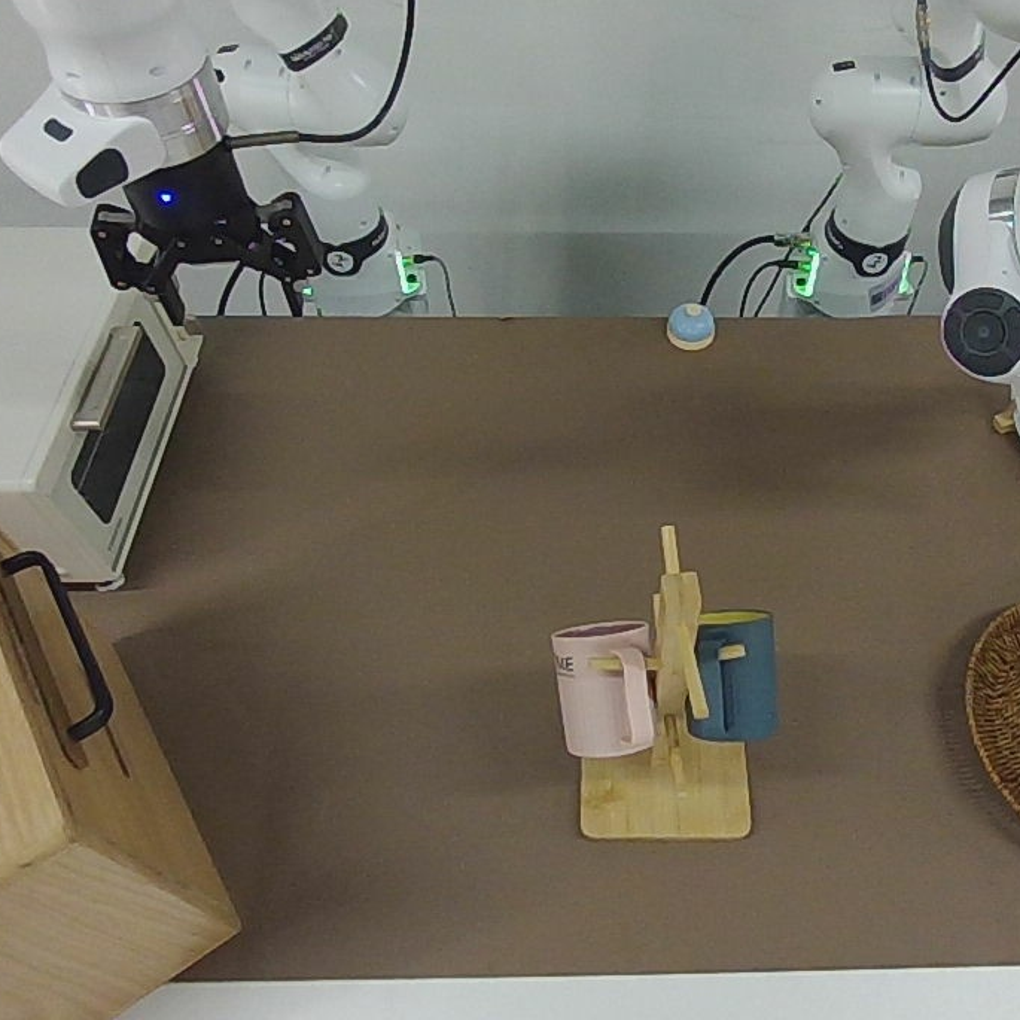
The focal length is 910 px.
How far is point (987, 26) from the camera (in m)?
0.80
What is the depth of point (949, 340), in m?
0.75
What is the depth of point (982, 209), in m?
0.74
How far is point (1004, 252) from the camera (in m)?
0.73
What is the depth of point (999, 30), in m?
0.80
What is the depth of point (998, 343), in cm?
72.1
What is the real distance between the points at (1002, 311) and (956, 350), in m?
0.05
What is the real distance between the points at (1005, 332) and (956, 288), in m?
0.06
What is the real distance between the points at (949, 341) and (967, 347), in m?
0.02
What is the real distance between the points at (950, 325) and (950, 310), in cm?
1.2
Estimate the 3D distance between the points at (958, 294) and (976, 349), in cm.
4.7
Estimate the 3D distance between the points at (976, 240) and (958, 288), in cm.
4.1
